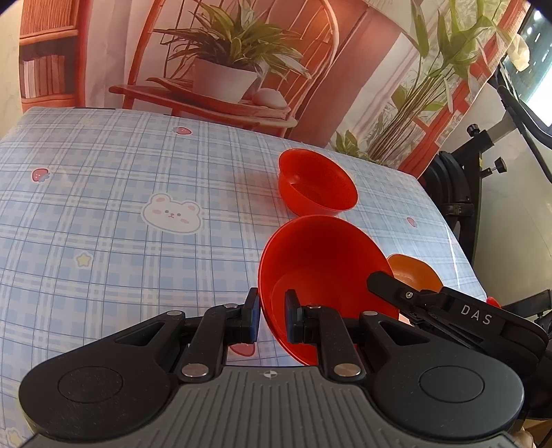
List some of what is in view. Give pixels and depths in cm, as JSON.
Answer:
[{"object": "held bowl", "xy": [414, 272], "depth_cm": 31.3}, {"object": "printed backdrop", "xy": [224, 52], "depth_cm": 39.8}, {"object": "blue plaid cloth", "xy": [121, 207], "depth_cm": 22.9}]

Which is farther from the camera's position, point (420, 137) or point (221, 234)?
point (420, 137)

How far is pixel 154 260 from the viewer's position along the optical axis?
0.210 metres

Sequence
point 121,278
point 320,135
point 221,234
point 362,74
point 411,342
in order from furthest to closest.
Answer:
point 320,135 → point 362,74 → point 221,234 → point 121,278 → point 411,342

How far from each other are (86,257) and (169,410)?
0.199 m

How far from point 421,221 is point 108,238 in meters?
0.510

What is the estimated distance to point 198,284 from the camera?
21.4 cm

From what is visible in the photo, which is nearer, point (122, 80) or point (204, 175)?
point (204, 175)

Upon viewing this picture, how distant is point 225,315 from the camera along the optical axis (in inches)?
3.56

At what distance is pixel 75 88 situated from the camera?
36.4 cm

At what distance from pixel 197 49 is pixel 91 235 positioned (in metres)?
0.394

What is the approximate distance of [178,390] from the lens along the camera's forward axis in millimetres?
50

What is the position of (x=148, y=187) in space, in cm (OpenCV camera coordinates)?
(-13.0, -4.4, 25.5)

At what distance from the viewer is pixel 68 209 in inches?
7.90

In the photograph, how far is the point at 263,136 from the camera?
0.414m

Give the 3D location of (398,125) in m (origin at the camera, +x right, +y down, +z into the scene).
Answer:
(0.357, -0.282, 0.598)

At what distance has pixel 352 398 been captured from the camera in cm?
4.7

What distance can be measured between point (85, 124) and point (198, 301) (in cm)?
30.3
